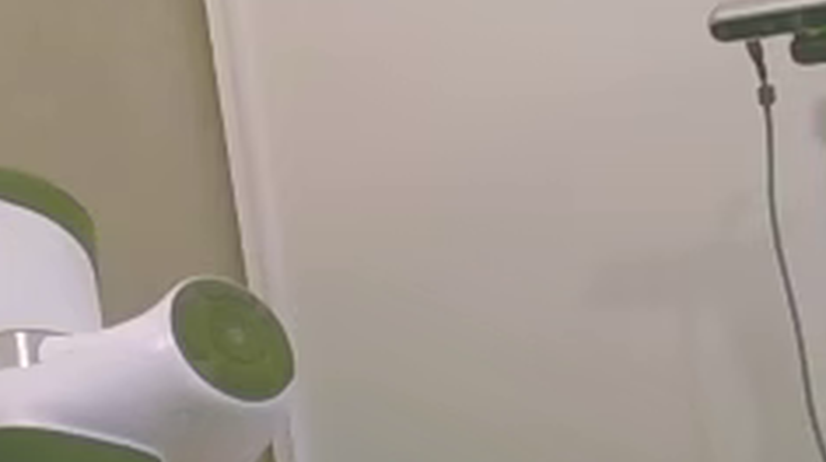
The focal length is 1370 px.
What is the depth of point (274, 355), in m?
0.656
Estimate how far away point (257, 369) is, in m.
0.644
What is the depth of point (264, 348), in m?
0.654
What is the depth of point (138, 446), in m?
0.645
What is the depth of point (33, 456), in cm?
61.8
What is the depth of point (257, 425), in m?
0.657
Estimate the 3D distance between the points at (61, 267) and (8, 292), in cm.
3.4
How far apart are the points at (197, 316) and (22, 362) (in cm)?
8.2
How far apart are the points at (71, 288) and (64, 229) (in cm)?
3.6
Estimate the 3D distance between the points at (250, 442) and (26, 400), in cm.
11.1
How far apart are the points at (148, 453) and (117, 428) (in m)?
0.022
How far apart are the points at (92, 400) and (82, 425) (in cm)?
1.2
